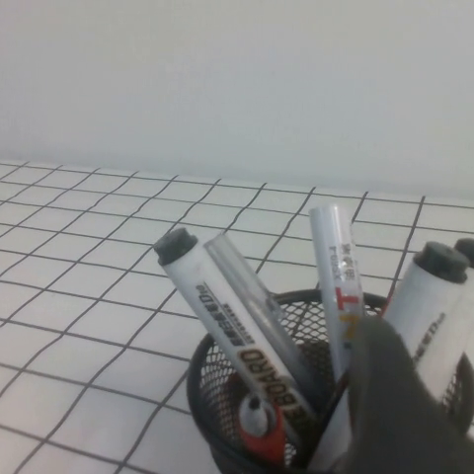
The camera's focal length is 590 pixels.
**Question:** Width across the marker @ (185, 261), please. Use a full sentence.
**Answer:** The width of the marker @ (185, 261) is 1.5 cm.

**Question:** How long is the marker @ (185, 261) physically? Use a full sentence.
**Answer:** At its longest, the marker @ (185, 261) measures roughly 8.8 cm.

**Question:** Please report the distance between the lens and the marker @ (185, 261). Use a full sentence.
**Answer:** In camera coordinates, the marker @ (185, 261) has a depth of 19.5 cm.

